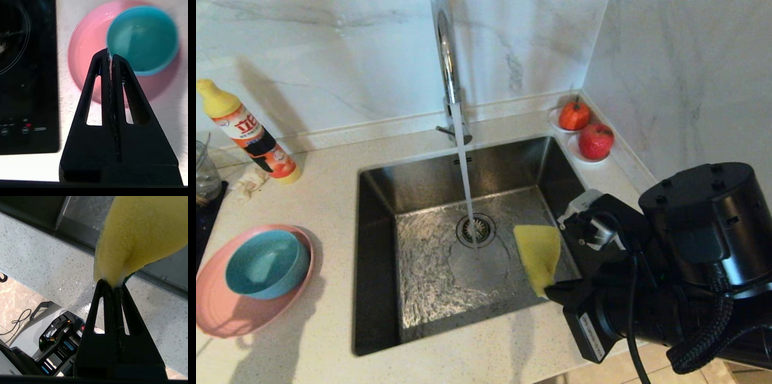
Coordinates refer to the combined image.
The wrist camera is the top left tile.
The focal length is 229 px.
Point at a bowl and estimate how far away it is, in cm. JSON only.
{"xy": [143, 40], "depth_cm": 39.5}
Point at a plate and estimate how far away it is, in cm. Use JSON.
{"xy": [85, 54], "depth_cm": 43.1}
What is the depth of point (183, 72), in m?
0.377
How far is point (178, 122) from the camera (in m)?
0.361
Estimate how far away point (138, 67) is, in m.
0.380
